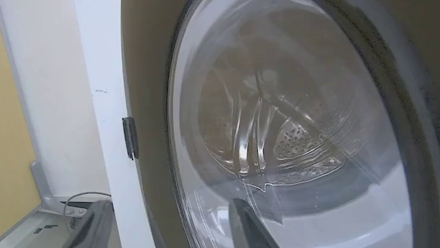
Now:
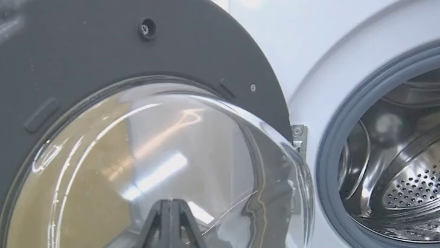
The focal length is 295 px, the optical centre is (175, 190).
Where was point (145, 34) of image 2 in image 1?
out of view
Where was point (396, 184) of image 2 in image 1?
[283, 135]
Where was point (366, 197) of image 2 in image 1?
[260, 151]
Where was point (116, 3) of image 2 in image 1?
out of view
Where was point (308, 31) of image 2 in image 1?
out of view
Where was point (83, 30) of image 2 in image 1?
out of view
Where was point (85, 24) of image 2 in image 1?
out of view
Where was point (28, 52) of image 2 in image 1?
out of view
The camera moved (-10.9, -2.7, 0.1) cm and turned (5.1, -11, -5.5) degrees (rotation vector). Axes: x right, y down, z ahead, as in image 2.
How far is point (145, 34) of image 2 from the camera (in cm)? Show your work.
Same point in image 1: out of view, so can't triangulate
Estimated depth ≈ 22.0 cm
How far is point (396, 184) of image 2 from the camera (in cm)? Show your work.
Same point in image 1: (283, 135)
Lens distortion: too large to triangulate
Estimated depth ≈ 72.8 cm
